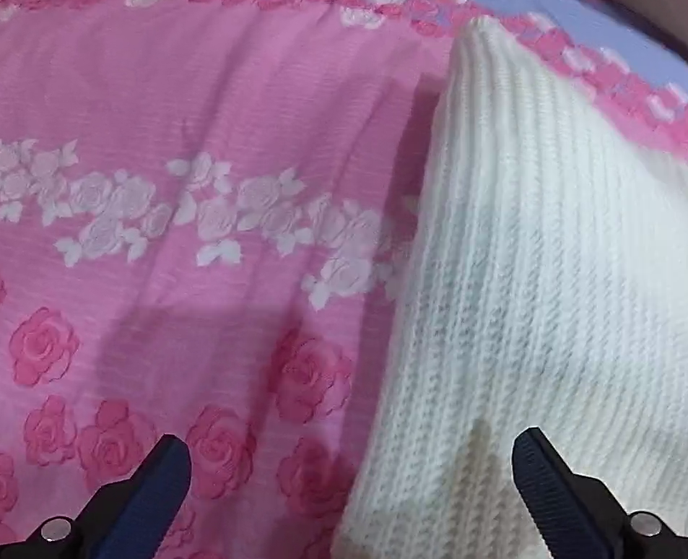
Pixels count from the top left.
Query: Point to the folded white knit garment.
Result: [581, 311]
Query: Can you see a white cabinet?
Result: no
Query: Please compute the straight-line distance between the surface at [603, 124] and the surface at [400, 376]. In millimeters, please.
Result: 163 millimetres
